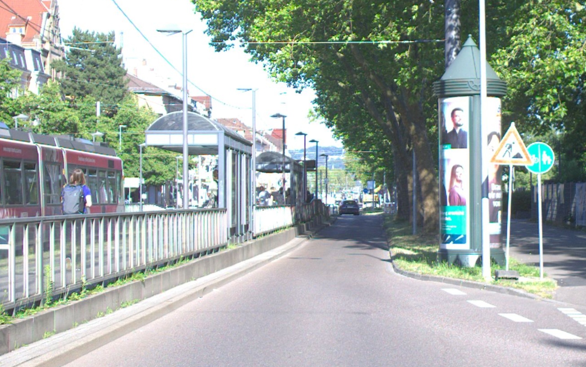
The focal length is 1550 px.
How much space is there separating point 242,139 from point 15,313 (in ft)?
74.0

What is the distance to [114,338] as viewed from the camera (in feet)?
56.5

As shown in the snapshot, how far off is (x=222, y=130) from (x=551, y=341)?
81.1 feet

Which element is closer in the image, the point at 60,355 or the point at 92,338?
the point at 60,355

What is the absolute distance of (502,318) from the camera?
23098 millimetres

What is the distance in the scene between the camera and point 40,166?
41.2 meters

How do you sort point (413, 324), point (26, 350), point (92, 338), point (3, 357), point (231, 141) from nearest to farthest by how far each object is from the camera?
point (3, 357) < point (26, 350) < point (92, 338) < point (413, 324) < point (231, 141)

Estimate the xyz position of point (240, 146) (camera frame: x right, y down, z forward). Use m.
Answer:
(-1.24, -0.87, 36.64)

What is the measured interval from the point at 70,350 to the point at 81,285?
5.96 feet

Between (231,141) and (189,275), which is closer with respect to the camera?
(189,275)

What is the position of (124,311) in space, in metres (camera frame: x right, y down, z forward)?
(-2.11, 1.59, 19.44)

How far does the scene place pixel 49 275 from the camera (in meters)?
15.9

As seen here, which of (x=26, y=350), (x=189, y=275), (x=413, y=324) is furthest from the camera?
(x=189, y=275)

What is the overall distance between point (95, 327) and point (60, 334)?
2.00 meters

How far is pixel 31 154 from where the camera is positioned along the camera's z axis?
40.2 meters

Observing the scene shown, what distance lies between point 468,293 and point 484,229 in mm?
6451

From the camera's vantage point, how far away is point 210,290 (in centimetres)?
2678

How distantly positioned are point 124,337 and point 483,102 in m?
19.2

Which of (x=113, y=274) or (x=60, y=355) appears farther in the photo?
(x=113, y=274)

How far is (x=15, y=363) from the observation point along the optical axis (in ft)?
45.4

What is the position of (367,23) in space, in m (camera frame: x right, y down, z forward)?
(2.80, -5.97, 58.33)

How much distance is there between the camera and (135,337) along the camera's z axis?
1764 cm

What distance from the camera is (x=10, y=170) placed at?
3846 centimetres
